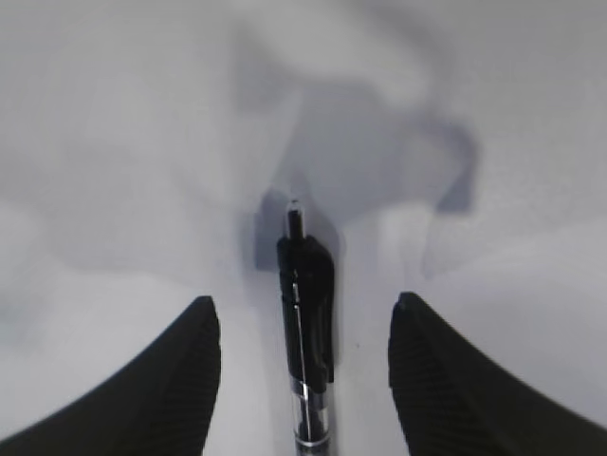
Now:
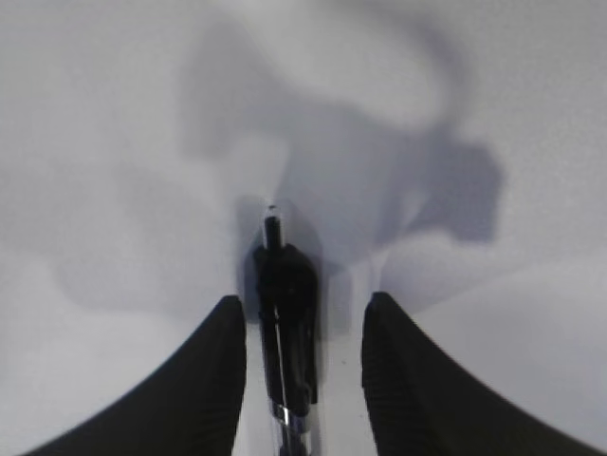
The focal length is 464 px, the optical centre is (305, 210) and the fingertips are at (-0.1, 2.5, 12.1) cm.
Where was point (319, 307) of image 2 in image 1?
[336, 293]
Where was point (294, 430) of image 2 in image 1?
[313, 405]
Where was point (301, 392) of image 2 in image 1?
[319, 371]
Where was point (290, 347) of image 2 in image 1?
[310, 329]
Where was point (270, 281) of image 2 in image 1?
[292, 268]
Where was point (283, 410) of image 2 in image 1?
[302, 387]
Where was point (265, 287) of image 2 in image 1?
[287, 273]
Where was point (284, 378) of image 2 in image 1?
[303, 357]
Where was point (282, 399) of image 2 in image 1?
[302, 376]
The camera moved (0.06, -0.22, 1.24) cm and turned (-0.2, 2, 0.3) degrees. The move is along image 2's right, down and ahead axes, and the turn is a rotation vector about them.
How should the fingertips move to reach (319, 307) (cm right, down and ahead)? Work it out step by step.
Same point in image 1: (336, 293)
Lens distortion: small
Without the rotation = (336, 293) rotated by (0.2, -2, -0.3) degrees = (320, 291)
Disparity in y = 291 − 307 = -16 px
Pixels from centre = 291 − 210 = 81 px
Depth = (focal length × move down − pixels from centre × move ahead) / disparity = (464 × (-0.22) − 81 × 1.24) / (-16) = (-102.08 − 100.44) / (-16) = -202.52 / (-16) = 12.7 cm
Right of the camera = (x − centre x) × depth / focal length = (319 − 305) × 12.7 / 464 = 0.4 cm
Down from the camera = (y − centre y) × depth / focal length = (307 − 210) × 12.7 / 464 = 2.7 cm
Offset = (right, down, depth) − fingertips = (0.4, 2.7, 12.7) − (-0.1, 2.5, 12.1) = (0.5, 0.2, 0.6) cm
Between the fingers? yes
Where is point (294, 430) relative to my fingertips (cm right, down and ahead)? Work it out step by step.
Same point in image 1: (313, 405)
Lens distortion: small
Without the rotation = (313, 405) rotated by (0.2, -2, -0.3) degrees = (298, 403)
Disparity in y = 403 − 430 = -27 px
Pixels from centre = 403 − 210 = 193 px
Depth = (focal length × move down − pixels from centre × move ahead) / disparity = (464 × (-0.22) − 193 × 1.24) / (-27) = (-102.08 − 239.32) / (-27) = -341.4 / (-27) = 12.6 cm
Right of the camera = (x − centre x) × depth / focal length = (294 − 305) × 12.6 / 464 = -0.3 cm
Down from the camera = (y − centre y) × depth / focal length = (430 − 210) × 12.6 / 464 = 6.0 cm
Offset = (right, down, depth) − fingertips = (-0.3, 6.0, 12.6) − (-0.1, 2.5, 12.1) = (-0.2, 3.5, 0.5) cm
Between the fingers? no
